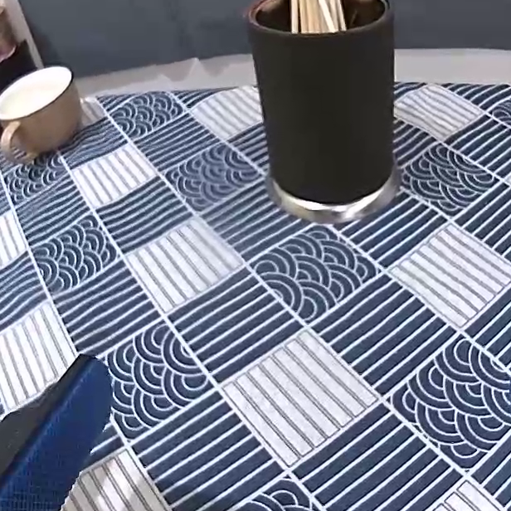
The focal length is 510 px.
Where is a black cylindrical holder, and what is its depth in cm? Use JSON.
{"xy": [324, 104], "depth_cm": 35.0}
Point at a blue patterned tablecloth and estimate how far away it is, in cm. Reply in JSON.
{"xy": [472, 297], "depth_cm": 35.5}
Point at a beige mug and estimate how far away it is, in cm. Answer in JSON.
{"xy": [41, 109], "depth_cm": 48.3}
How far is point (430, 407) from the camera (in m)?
0.30
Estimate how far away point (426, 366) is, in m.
0.32
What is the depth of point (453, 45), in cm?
58.0
